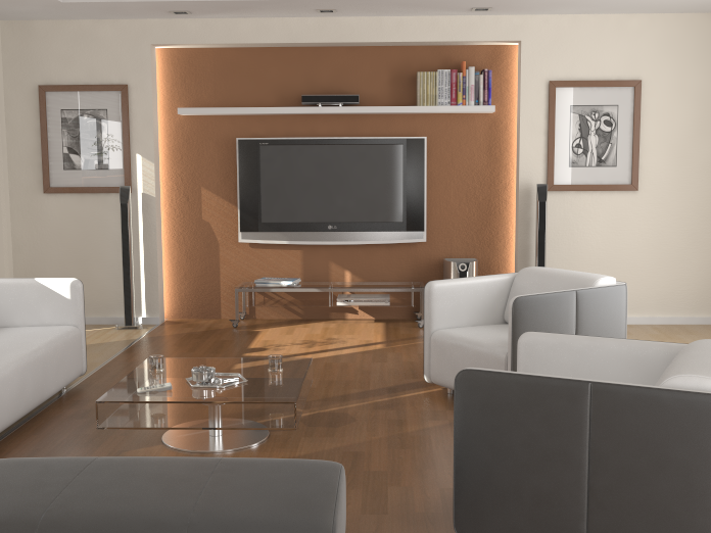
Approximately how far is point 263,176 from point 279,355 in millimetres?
3269

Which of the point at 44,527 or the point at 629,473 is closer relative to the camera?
the point at 44,527

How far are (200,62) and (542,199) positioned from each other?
3063mm

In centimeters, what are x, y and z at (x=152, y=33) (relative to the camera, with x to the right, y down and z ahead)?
(-165, -189, 737)

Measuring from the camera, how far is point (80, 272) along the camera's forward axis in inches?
300

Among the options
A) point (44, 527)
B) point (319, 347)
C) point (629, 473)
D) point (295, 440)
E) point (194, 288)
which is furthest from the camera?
point (194, 288)

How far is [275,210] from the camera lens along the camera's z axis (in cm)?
767

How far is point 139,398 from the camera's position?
408 centimetres

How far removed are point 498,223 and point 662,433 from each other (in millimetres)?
5010

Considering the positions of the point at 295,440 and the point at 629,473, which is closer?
the point at 629,473

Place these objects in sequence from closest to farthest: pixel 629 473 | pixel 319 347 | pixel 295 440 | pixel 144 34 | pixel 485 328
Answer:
pixel 629 473, pixel 295 440, pixel 485 328, pixel 319 347, pixel 144 34

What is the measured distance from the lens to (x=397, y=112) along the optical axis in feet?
24.6

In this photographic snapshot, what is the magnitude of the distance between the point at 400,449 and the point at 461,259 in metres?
3.51

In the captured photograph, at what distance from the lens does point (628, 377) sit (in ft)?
11.5

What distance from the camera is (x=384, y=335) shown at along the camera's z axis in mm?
7089

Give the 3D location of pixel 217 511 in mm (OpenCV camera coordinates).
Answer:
(-406, 718, 2654)

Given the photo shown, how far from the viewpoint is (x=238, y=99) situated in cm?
766

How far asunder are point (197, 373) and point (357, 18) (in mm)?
3974

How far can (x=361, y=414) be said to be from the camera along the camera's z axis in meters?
4.89

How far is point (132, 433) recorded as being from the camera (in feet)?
15.0

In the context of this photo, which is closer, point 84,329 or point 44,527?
point 44,527

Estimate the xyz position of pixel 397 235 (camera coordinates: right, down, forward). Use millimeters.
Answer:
(359, -263, 7671)

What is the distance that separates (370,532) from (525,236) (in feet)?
14.8
